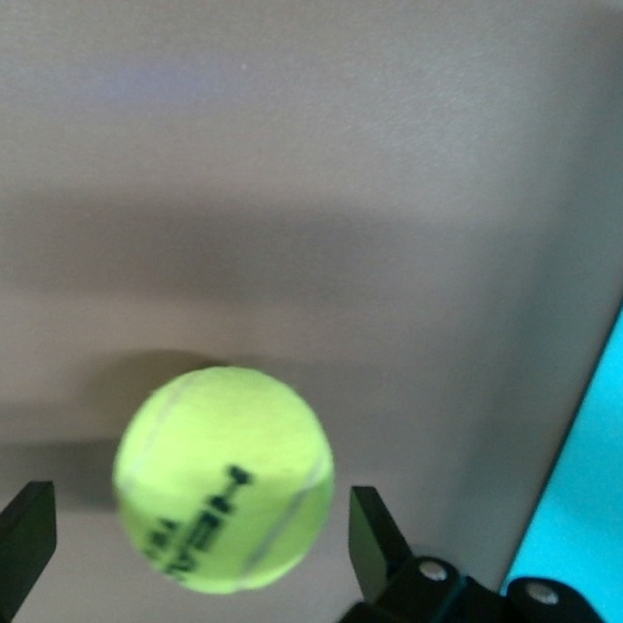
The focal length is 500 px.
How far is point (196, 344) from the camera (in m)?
0.175
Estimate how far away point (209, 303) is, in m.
0.171
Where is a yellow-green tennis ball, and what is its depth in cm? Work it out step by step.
Pixel: (223, 476)
Endpoints: (167, 574), (281, 383)
Size in pixels = sqrt((281 - 167)^2 + (574 - 383)^2) = 222 px
Real size: about 6.4 cm
Depth = focal length * real size / size in pixels = 500 * 6.4 / 222 = 14.4 cm
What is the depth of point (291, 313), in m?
0.180
